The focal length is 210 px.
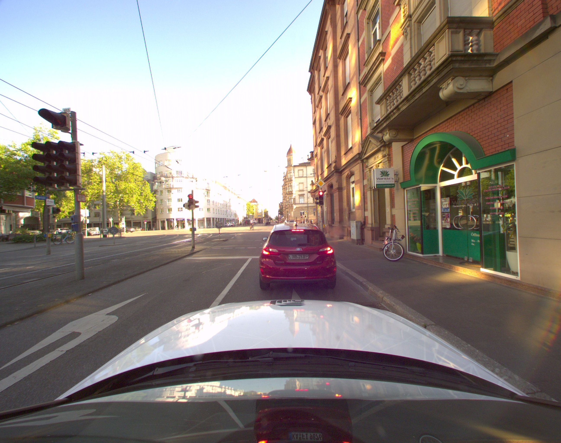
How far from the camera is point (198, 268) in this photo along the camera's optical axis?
685cm

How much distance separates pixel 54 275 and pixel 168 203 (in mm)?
63192

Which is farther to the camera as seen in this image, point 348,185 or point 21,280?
point 348,185

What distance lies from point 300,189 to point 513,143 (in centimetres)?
5944

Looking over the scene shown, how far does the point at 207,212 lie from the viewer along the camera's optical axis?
67818 mm

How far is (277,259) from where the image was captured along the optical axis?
429 cm

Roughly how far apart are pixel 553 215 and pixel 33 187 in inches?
1410

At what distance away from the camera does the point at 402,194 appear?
746 cm

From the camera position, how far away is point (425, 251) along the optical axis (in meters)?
6.63

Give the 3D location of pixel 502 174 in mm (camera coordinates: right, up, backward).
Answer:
(4849, 997, -4673)

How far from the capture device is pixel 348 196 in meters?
13.7

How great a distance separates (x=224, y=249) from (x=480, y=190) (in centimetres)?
1052

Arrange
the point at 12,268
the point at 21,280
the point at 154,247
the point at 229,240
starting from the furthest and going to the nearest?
the point at 229,240 → the point at 154,247 → the point at 12,268 → the point at 21,280

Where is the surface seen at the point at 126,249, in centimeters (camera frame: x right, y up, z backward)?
(-954, -173, -1271)

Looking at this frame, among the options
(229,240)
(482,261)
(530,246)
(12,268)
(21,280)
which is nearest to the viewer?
(530,246)

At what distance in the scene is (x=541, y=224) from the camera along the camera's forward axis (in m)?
3.57

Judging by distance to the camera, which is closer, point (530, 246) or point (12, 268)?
point (530, 246)

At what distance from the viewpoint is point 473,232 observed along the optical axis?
5.37 m

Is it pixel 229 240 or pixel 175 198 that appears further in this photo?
pixel 175 198

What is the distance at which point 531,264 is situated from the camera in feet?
12.3

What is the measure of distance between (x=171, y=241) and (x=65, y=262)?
960 cm

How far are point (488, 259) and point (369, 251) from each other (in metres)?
4.25

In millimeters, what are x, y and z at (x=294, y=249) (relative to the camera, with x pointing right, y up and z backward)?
(202, -593, -4265)
